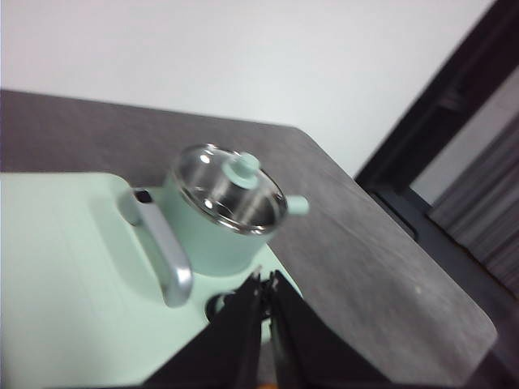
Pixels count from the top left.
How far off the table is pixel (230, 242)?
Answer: ~12.0 cm
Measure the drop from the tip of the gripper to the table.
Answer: ~30.7 cm
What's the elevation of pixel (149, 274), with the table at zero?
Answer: ~9.2 cm
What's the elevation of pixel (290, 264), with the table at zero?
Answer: ~0.0 cm
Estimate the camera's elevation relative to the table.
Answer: ~38.9 cm
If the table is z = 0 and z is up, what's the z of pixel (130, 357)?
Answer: ~8.7 cm
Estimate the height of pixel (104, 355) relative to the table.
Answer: ~8.7 cm
